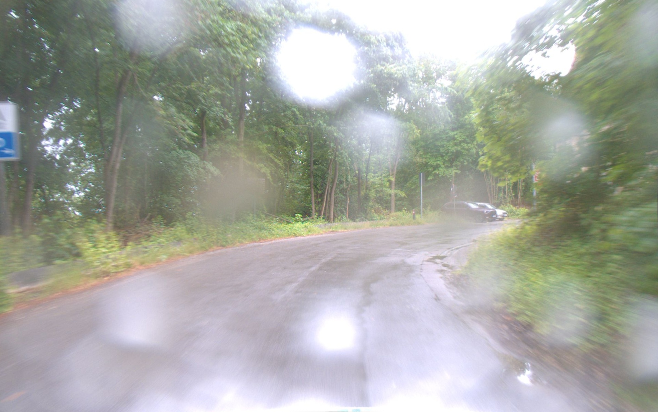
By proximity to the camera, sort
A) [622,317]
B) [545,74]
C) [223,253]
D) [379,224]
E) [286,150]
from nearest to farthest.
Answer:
1. [622,317]
2. [545,74]
3. [223,253]
4. [379,224]
5. [286,150]

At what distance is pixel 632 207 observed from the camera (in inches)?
196

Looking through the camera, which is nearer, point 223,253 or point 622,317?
point 622,317

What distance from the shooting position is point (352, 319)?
7.37m

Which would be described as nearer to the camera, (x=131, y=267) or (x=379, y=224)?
(x=131, y=267)

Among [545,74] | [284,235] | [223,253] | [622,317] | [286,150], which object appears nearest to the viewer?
[622,317]

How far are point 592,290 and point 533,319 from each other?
31.4 inches

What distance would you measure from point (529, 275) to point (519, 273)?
0.14 m

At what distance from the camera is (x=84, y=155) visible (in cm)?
4805

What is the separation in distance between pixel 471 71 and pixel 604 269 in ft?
15.4

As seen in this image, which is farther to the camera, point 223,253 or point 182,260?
point 223,253

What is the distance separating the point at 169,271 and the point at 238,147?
2171cm

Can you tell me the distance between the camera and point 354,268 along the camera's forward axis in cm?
1320

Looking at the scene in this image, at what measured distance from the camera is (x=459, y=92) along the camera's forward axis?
10899mm

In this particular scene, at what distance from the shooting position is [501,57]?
402 inches

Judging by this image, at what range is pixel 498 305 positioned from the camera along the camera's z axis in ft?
27.6

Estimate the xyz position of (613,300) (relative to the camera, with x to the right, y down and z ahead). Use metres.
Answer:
(3.23, 1.08, 6.39)

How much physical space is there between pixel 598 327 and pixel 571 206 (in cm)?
490

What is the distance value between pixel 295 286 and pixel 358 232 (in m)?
17.6

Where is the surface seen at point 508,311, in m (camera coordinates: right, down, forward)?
(2.48, 1.48, 7.89)

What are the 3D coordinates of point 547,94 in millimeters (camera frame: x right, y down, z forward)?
(4541, -2190, 11778)

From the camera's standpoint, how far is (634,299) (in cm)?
625

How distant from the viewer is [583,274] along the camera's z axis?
7.56 metres
